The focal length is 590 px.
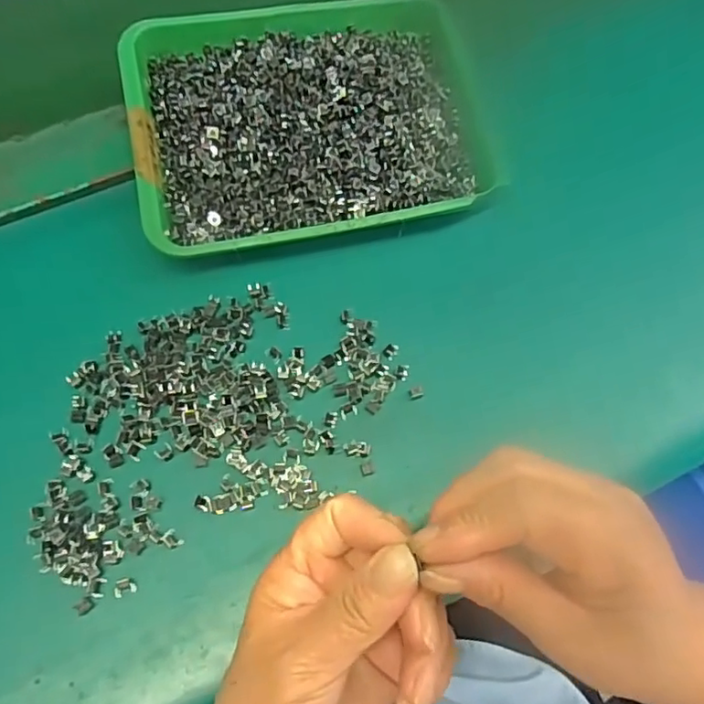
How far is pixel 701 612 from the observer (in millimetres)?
212

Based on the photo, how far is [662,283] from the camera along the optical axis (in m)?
0.81

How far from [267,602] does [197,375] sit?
134 mm

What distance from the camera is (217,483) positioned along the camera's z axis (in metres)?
0.29

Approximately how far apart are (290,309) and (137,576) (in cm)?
15.9

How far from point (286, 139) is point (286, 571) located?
25.0cm

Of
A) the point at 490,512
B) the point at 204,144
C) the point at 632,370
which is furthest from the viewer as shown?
the point at 632,370

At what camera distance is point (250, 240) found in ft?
1.09

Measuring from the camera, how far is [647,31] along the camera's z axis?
0.76m

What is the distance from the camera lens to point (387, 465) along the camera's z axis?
0.30 m

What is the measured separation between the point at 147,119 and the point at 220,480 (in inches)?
8.64

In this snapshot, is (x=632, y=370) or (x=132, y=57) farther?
(x=632, y=370)

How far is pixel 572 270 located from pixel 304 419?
73.4 cm

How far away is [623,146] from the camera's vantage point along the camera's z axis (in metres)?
0.82

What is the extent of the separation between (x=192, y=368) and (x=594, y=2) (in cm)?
79.4

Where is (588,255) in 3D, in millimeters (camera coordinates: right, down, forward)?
(359, -146, 899)

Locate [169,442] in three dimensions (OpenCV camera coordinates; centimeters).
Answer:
(-9.4, 4.7, 29.9)

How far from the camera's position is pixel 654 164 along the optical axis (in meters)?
0.79

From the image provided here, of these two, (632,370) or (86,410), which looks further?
(632,370)

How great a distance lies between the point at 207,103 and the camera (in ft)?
1.18

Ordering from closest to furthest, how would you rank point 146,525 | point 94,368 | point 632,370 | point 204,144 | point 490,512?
point 490,512 → point 146,525 → point 94,368 → point 204,144 → point 632,370

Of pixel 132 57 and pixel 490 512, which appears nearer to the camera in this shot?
pixel 490 512

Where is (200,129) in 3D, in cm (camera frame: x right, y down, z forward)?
(-9.0, -13.2, 35.3)
